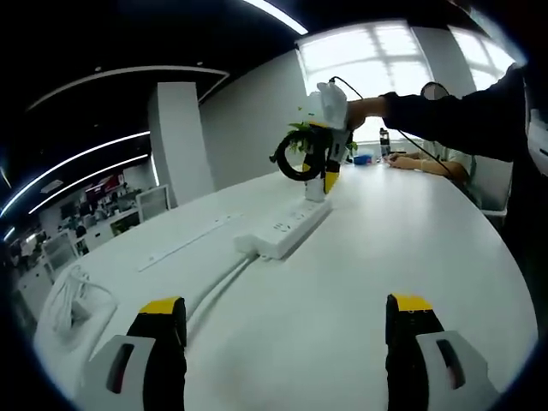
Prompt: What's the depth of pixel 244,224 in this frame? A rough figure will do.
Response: about 394 mm

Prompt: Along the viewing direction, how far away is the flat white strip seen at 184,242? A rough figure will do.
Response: about 357 mm

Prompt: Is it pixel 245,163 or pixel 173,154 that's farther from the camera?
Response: pixel 245,163

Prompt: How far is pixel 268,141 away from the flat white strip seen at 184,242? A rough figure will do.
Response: about 2561 mm

